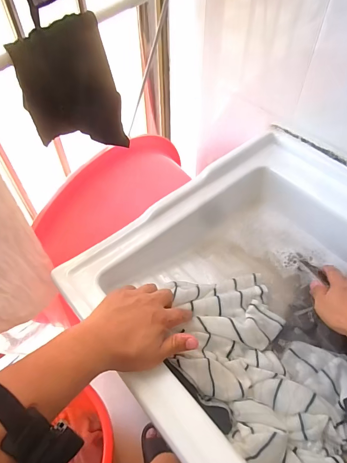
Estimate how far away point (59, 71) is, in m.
0.436
